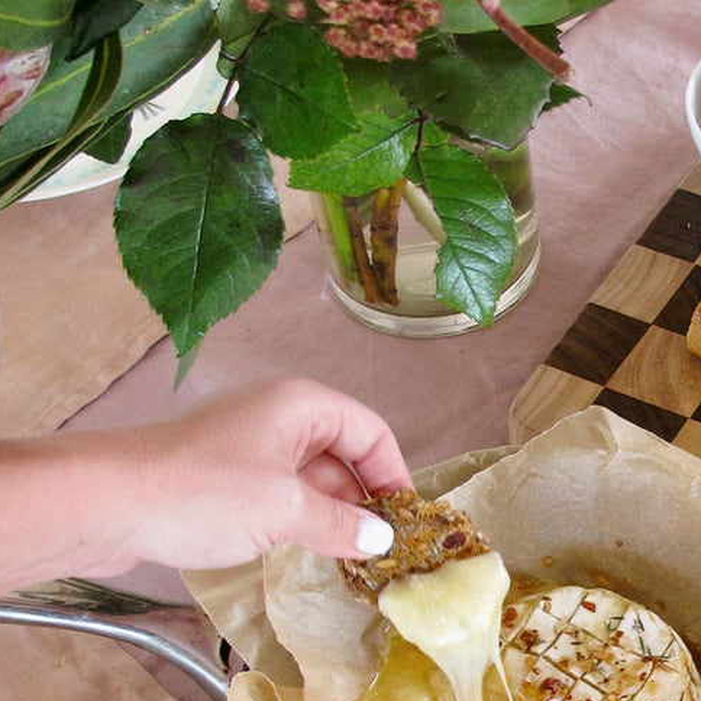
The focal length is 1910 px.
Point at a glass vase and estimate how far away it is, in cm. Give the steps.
Location: (414, 249)
Endpoints: (329, 278), (535, 210)
Size in the image = sqrt((535 - 329)^2 + (278 - 210)^2) = 217 px
Actual size: about 9.3 cm
Distance from the camera = focal length * actual size / size in the image = 1910 * 9.3 / 217 = 81.9 cm
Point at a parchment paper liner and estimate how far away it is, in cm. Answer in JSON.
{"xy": [651, 562], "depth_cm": 76.7}
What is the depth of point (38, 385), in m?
0.871
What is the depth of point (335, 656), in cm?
73.2
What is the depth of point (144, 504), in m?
0.621
